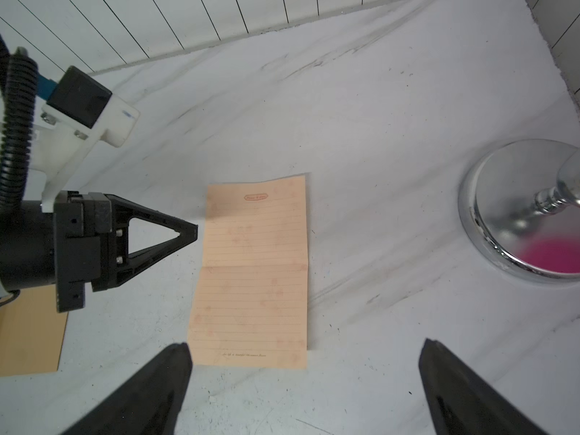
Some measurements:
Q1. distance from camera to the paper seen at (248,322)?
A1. 29.0 centimeters

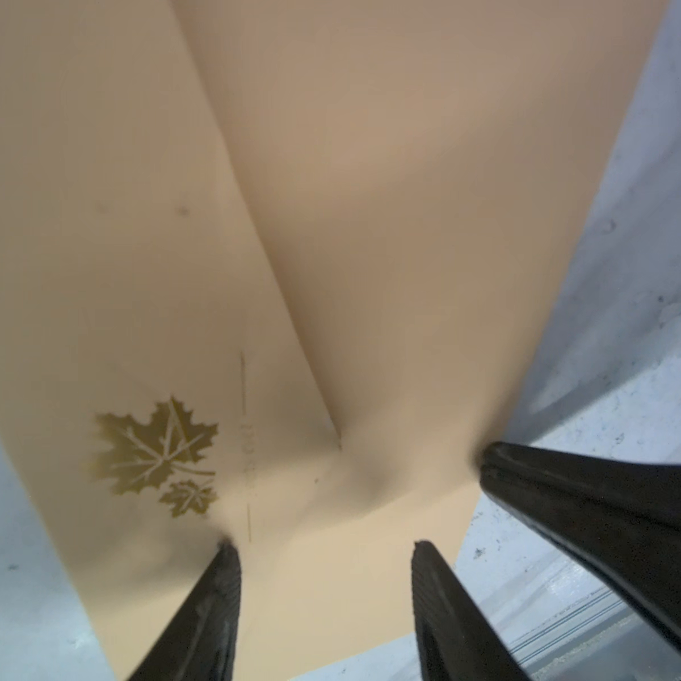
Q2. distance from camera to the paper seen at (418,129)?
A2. 5.9 centimeters

